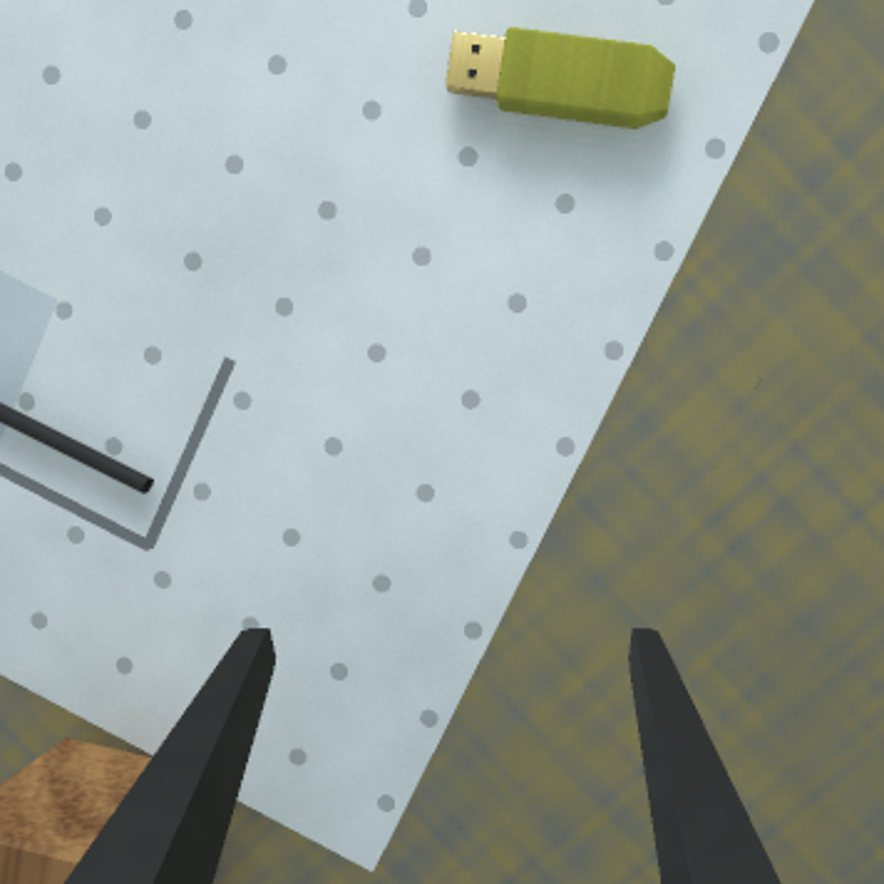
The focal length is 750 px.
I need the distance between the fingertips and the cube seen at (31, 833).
~10.5cm.
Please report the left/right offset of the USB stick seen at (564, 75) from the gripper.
Right by 2.3cm.
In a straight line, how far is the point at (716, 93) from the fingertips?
~13.2cm.
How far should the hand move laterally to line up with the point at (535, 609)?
Right by 1.7cm.
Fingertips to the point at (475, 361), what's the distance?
~7.0cm.
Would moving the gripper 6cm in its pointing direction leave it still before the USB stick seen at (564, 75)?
Yep.
